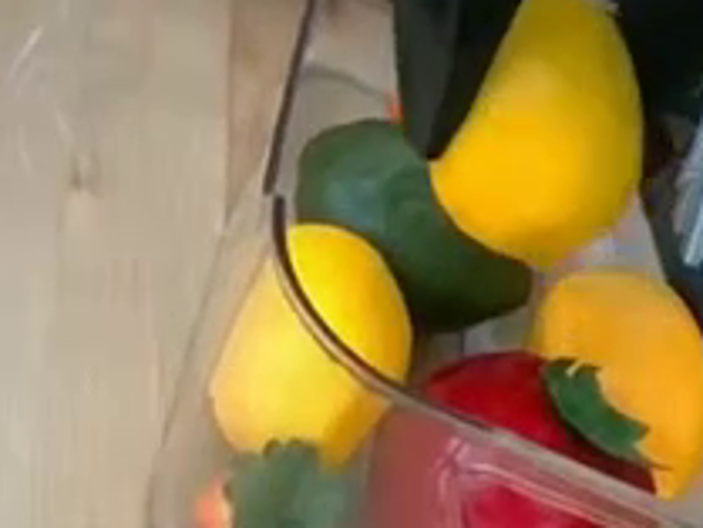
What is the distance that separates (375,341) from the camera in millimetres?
260

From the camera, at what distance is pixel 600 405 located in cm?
25.4

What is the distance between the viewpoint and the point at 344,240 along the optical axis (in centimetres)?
27.9

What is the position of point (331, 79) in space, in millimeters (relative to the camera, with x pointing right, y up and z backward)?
(-6, 67, -413)

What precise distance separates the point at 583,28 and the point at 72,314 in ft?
0.487

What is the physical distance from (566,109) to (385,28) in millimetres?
228

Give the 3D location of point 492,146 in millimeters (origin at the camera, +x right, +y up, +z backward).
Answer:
(31, 25, -237)

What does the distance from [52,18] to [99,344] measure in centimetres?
12.8

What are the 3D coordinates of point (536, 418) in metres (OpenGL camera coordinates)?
(0.043, -0.036, -0.248)

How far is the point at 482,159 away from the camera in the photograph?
239 millimetres

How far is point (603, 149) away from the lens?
0.237 m

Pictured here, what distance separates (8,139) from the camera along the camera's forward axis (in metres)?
0.322

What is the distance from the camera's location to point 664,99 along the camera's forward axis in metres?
0.261

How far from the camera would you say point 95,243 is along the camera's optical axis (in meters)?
0.311

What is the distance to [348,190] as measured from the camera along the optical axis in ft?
0.968
